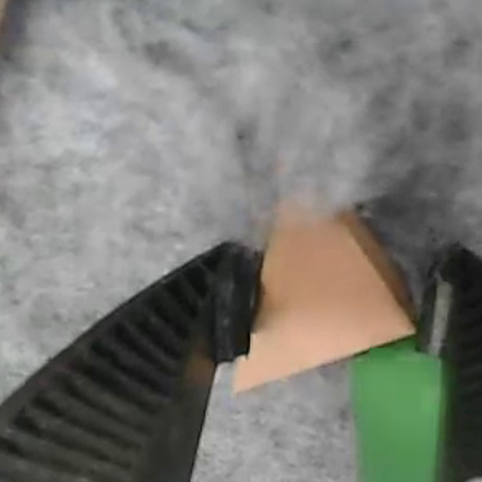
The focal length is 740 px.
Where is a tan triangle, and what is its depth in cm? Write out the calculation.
Position in the image: (322, 307)
Edges: (278, 214), (327, 363)
Apparent span = sqrt((327 - 278)^2 + (363 - 214)^2) = 157 px
Physical span: about 2.5 cm
Depth = focal length * physical span / apparent span = 740 * 2.5 / 157 = 11.8 cm
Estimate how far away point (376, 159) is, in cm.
11.0
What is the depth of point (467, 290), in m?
0.109
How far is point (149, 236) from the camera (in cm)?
11.8
